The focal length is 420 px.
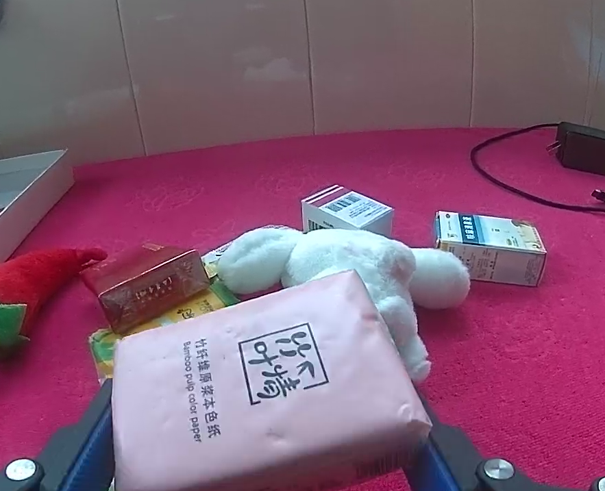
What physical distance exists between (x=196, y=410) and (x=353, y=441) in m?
0.035

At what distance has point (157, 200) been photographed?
355 mm

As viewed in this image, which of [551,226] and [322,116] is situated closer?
[551,226]

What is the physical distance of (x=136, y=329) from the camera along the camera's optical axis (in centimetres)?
17.8

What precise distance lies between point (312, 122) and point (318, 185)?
14.1cm

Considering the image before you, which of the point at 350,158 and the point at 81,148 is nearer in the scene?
the point at 350,158

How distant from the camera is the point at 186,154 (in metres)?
0.446

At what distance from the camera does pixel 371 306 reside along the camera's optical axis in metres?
0.105

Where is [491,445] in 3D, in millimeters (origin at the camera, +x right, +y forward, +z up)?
(80, 148, -80)

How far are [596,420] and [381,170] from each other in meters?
0.281

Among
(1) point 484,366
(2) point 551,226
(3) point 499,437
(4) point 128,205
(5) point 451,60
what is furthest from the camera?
(5) point 451,60

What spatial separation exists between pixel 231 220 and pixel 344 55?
0.244m

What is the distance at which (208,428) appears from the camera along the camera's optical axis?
0.083m

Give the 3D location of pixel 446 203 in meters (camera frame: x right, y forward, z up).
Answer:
(0.115, 0.322, 0.035)

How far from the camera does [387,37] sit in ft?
1.381

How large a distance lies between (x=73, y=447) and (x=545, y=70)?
1.953ft

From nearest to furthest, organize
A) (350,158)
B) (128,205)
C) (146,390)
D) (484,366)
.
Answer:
(146,390) < (484,366) < (128,205) < (350,158)

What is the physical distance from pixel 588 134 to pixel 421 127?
202mm

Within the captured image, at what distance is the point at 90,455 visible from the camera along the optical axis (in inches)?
2.93

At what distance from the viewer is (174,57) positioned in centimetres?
40.7

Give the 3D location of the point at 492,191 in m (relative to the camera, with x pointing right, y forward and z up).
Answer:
(0.166, 0.339, 0.048)

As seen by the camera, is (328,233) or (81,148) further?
(81,148)

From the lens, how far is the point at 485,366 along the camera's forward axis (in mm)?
184
